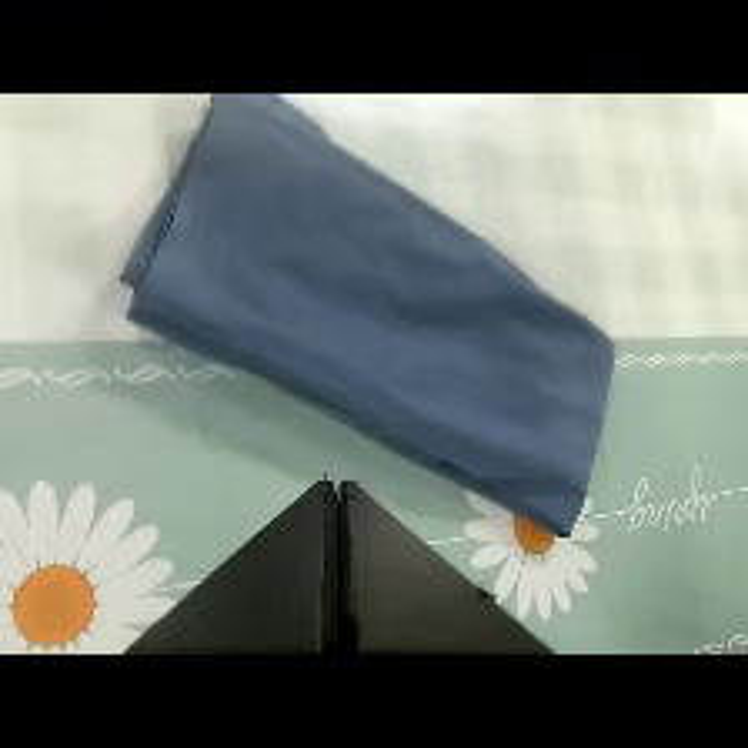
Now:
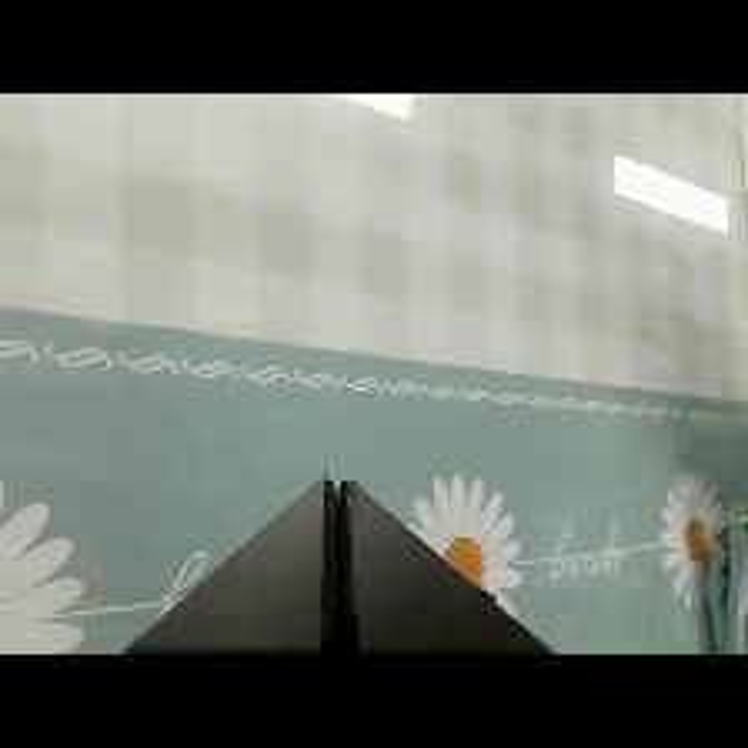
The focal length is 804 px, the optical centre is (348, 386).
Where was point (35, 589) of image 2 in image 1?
[131, 569]
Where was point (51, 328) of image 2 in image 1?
[122, 348]
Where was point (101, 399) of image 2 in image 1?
[171, 403]
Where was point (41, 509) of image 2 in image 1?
[128, 503]
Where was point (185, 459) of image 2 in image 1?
[251, 448]
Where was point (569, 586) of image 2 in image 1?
[651, 535]
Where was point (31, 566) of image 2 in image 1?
[127, 550]
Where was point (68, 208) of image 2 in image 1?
[125, 243]
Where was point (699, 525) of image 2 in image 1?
out of view
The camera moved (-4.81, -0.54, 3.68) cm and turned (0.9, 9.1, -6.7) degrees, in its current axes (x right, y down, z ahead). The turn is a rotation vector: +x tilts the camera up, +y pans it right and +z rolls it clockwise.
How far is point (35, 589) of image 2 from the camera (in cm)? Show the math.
Same point in image 1: (131, 569)
Lens distortion: small
With the camera's turn undone = (131, 569) rotated by (-0.9, -9.1, 6.7) degrees = (-37, 558)
Disparity in x = -37 - 35 = -72 px
Pixels from centre = -37 - 348 = -385 px
Depth = (focal length · move right - pixels from centre · move ahead) / disparity = (804 · (-4.81) - (-385) · 3.68) / (-72) = (-3867.24 - (-1416.8)) / (-72) = -2450.44 / (-72) = 34.0 cm
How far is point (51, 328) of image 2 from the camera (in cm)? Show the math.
Same point in image 1: (122, 348)
Lens distortion: small
With the camera's turn undone = (122, 348) rotated by (-0.9, -9.1, 6.7) degrees = (-17, 323)
Disparity in x = -17 - 51 = -68 px
Pixels from centre = -17 - 348 = -365 px
Depth = (focal length · move right - pixels from centre · move ahead) / disparity = (804 · (-4.81) - (-365) · 3.68) / (-68) = (-3867.24 - (-1343.2)) / (-68) = -2524.04 / (-68) = 37.1 cm
